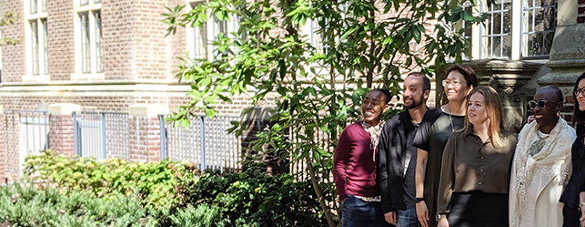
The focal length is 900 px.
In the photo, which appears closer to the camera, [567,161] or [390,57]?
[567,161]

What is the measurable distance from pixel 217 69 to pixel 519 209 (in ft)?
10.9

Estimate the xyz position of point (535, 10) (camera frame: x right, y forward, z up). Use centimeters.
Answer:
(290, 1050, 123)

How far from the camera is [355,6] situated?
7.87m

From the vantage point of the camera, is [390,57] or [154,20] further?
[154,20]

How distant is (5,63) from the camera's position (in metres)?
22.6

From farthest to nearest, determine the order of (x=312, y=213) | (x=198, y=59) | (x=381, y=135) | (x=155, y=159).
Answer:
(x=155, y=159) → (x=312, y=213) → (x=198, y=59) → (x=381, y=135)

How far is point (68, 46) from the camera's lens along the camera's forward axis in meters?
19.7

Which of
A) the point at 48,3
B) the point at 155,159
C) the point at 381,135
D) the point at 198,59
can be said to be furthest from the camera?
the point at 48,3

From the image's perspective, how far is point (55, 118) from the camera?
17.4m

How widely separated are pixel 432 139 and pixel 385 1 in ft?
6.17

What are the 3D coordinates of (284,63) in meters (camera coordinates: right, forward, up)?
(-0.07, 8.08, 0.45)

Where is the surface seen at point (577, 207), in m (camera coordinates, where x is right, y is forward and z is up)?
(1.73, 5.33, -0.57)

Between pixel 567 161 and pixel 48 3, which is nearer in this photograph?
pixel 567 161

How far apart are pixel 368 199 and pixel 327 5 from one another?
192 cm

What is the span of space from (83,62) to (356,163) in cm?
1384

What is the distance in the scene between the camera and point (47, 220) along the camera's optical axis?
12.4 meters

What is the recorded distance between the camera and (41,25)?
21.0 metres

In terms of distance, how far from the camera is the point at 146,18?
17.5 meters

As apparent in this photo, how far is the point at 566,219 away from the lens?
548cm

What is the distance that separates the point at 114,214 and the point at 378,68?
16.3 ft

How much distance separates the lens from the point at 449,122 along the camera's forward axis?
620 centimetres

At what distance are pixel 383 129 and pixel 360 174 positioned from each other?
1.36ft
